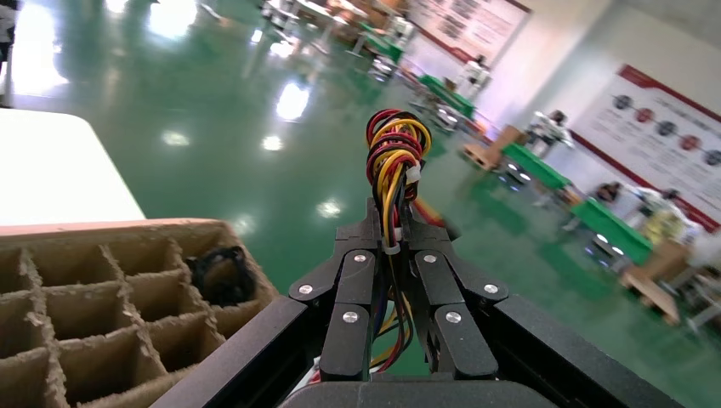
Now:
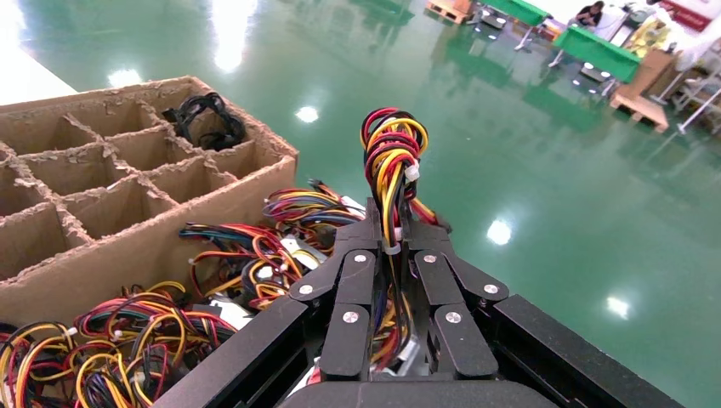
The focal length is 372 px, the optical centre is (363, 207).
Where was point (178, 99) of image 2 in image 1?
[205, 242]
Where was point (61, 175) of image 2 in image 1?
[71, 313]
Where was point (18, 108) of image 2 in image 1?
[63, 237]
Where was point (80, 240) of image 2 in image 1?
[55, 405]
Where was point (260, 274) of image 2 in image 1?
out of view
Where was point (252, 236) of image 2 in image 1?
out of view
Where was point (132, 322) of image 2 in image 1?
out of view
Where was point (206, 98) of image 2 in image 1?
[230, 250]
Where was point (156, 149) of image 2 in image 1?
[167, 295]
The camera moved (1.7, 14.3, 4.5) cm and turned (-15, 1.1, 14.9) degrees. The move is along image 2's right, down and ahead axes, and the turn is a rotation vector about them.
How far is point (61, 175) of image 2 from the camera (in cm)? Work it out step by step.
In image 1: (71, 313)
Lens distortion: small
Corrected for the turn = (71, 313) rotated by (15, -1.1, -14.9) degrees = (101, 283)
Disparity in y = 283 - 175 = 108 px
Pixels from centre = 283 - 207 = 76 px
Depth = (focal length · move down - pixels from centre · move ahead) / disparity = (372 · 14.3 - 76 · 4.5) / 108 = (5319.6 - 342) / 108 = 4977.6 / 108 = 46.1 cm
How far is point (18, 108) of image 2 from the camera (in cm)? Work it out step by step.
In image 1: (63, 237)
Lens distortion: small
Corrected for the turn = (63, 237) rotated by (15, -1.1, -14.9) degrees = (61, 218)
Disparity in y = 218 - 108 = 110 px
Pixels from centre = 218 - 207 = 11 px
Depth = (focal length · move down - pixels from centre · move ahead) / disparity = (372 · 14.3 - 11 · 4.5) / 110 = (5319.6 - 49.5) / 110 = 5270.1 / 110 = 47.9 cm
